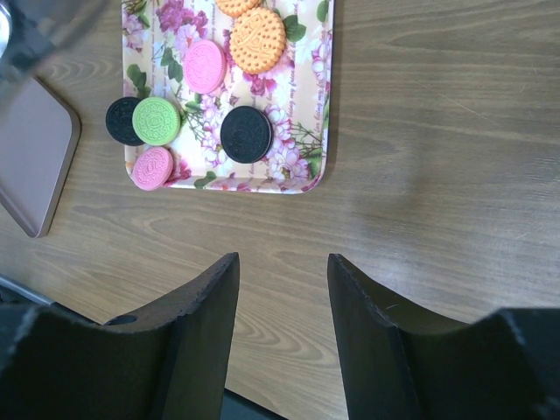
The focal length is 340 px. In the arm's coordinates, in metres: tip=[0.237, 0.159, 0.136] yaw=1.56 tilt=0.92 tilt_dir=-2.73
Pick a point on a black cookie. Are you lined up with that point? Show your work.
Black cookie: at (248, 131)
Going straight down, the gripper lands at: (360, 222)
Error right in the image ≈ -0.088 m
Error up in the image ≈ 0.072 m
Image right, in the arm's axes = (cos(yaw), sin(yaw)) = (cos(1.56), sin(1.56)) = (0.011, 1.000)
Image up, in the arm's axes = (-sin(yaw), cos(yaw)) = (-1.000, 0.011)
Move = error right × image right + error up × image up = -0.088 × (0.011, 1.000) + 0.072 × (-1.000, 0.011) = (-0.073, -0.087) m
Goal = tip + move = (0.237, 0.159) + (-0.073, -0.087) = (0.164, 0.072) m
Distance to move = √((-0.073)² + (-0.087)²) = 0.114 m
Lined up (within 0.02 m)? 0.114 ≥ 0.02, so no
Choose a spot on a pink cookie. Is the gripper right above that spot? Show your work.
Pink cookie: at (152, 168)
Going straight down, the gripper lands at: (360, 222)
Error right in the image ≈ -0.195 m
Error up in the image ≈ 0.046 m
Image right, in the arm's axes = (cos(yaw), sin(yaw)) = (cos(1.56), sin(1.56)) = (0.011, 1.000)
Image up, in the arm's axes = (-sin(yaw), cos(yaw)) = (-1.000, 0.011)
Move = error right × image right + error up × image up = -0.195 × (0.011, 1.000) + 0.046 × (-1.000, 0.011) = (-0.048, -0.194) m
Goal = tip + move = (0.237, 0.159) + (-0.048, -0.194) = (0.189, -0.035) m
Distance to move = √((-0.048)² + (-0.194)²) = 0.200 m
Lined up (within 0.02 m)? 0.200 ≥ 0.02, so no
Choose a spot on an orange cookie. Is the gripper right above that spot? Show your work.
Orange cookie: at (257, 44)
Going straight down, the gripper lands at: (360, 222)
Error right in the image ≈ -0.076 m
Error up in the image ≈ 0.138 m
Image right, in the arm's axes = (cos(yaw), sin(yaw)) = (cos(1.56), sin(1.56)) = (0.011, 1.000)
Image up, in the arm's axes = (-sin(yaw), cos(yaw)) = (-1.000, 0.011)
Move = error right × image right + error up × image up = -0.076 × (0.011, 1.000) + 0.138 × (-1.000, 0.011) = (-0.139, -0.074) m
Goal = tip + move = (0.237, 0.159) + (-0.139, -0.074) = (0.098, 0.085) m
Distance to move = √((-0.139)² + (-0.074)²) = 0.157 m
Lined up (within 0.02 m)? 0.157 ≥ 0.02, so no
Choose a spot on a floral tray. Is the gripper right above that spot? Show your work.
Floral tray: at (160, 28)
Going straight down, the gripper lands at: (360, 222)
Error right in the image ≈ -0.192 m
Error up in the image ≈ 0.179 m
Image right, in the arm's axes = (cos(yaw), sin(yaw)) = (cos(1.56), sin(1.56)) = (0.011, 1.000)
Image up, in the arm's axes = (-sin(yaw), cos(yaw)) = (-1.000, 0.011)
Move = error right × image right + error up × image up = -0.192 × (0.011, 1.000) + 0.179 × (-1.000, 0.011) = (-0.181, -0.190) m
Goal = tip + move = (0.237, 0.159) + (-0.181, -0.190) = (0.056, -0.031) m
Distance to move = √((-0.181)² + (-0.190)²) = 0.262 m
Lined up (within 0.02 m)? 0.262 ≥ 0.02, so no
